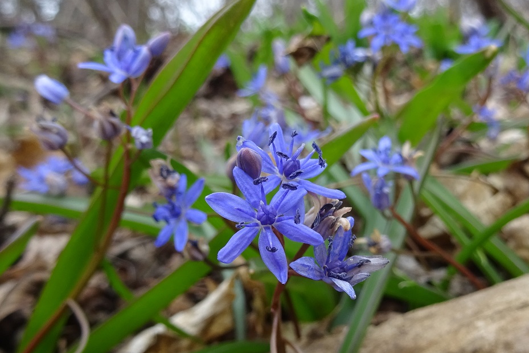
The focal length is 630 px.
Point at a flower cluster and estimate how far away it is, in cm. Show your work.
Position in the image: (128, 55)
Edge pixels: (82, 68), (169, 37)
Size in pixels = √((169 − 82)² + (68 − 37)²) = 92 px
Actual size ≈ 2.3 cm
Distance from the camera = focal length × actual size ÷ size in pixels = 630 × 2.3 ÷ 92 = 15.8 cm
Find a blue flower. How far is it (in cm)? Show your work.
Position in the image: (262, 221)
Edge pixels: (213, 193), (315, 244)
Size in pixels = √((315 − 213)² + (244 − 193)²) = 114 px
Actual size ≈ 2.1 cm
Distance from the camera = focal length × actual size ÷ size in pixels = 630 × 2.1 ÷ 114 = 11.6 cm
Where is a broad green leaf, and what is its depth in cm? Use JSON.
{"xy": [104, 203], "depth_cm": 16.8}
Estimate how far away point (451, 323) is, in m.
0.172
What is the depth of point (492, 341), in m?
0.163
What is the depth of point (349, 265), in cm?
12.1
